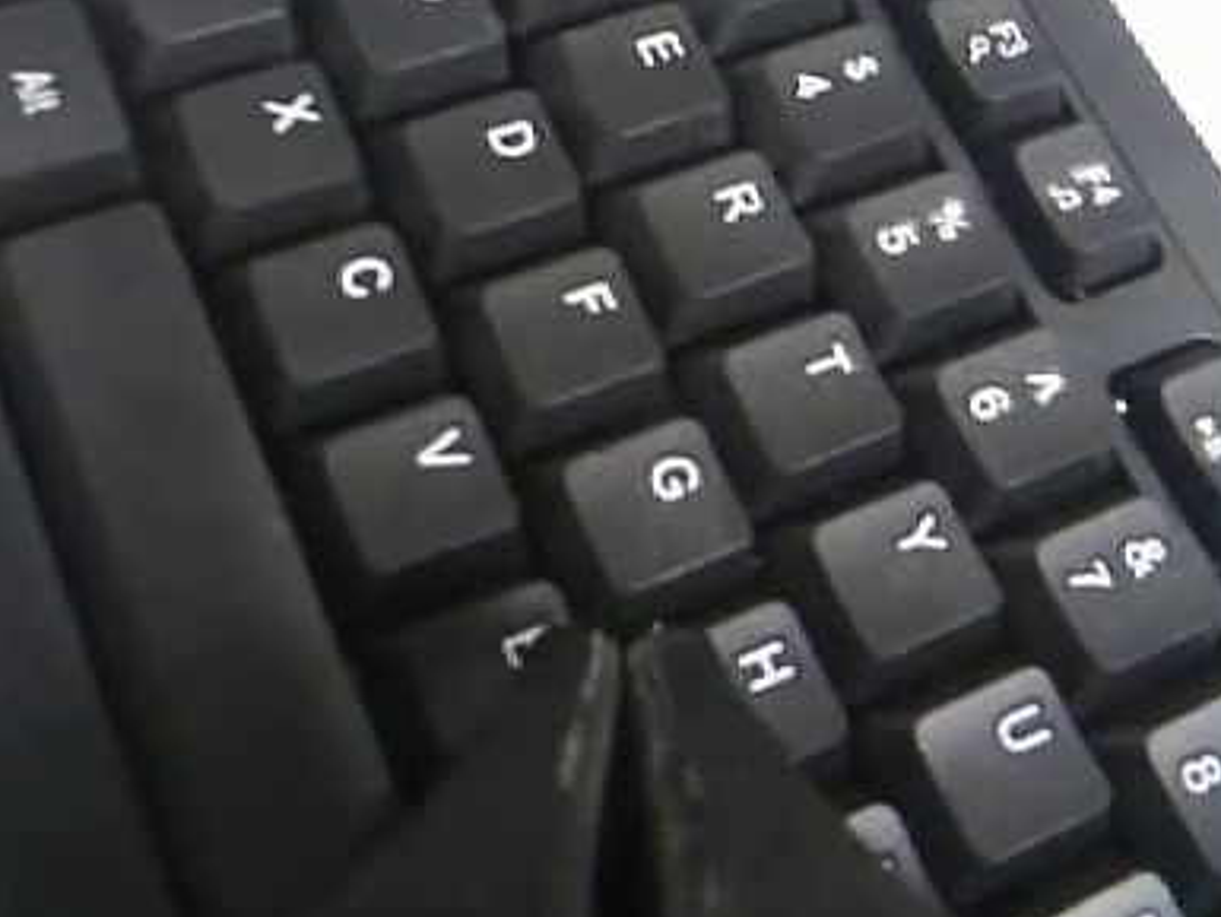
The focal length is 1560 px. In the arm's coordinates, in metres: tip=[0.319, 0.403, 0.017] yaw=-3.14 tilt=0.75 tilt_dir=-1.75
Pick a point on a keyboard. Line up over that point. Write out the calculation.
Keyboard: at (372, 188)
Where the gripper would land: (596, 838)
Offset right in the image ≈ -0.022 m
Offset up in the image ≈ 0.060 m
Image right, in the arm's axes = (cos(yaw), sin(yaw)) = (cos(-3.14), sin(-3.14)) = (-1.000, -0.002)
Image up, in the arm's axes = (-sin(yaw), cos(yaw)) = (0.002, -1.000)
Move = offset right * image right + offset up * image up = -0.022 * (-1.000, -0.002) + 0.060 * (0.002, -1.000) = (0.022, -0.060) m
Goal = tip + move = (0.319, 0.403) + (0.022, -0.060) = (0.341, 0.343) m
Distance to move = sqrt(0.022^2 + (-0.060)^2) = 0.064 m
Already lined up (within 0.02 m)? 0.064 >= 0.02, so no
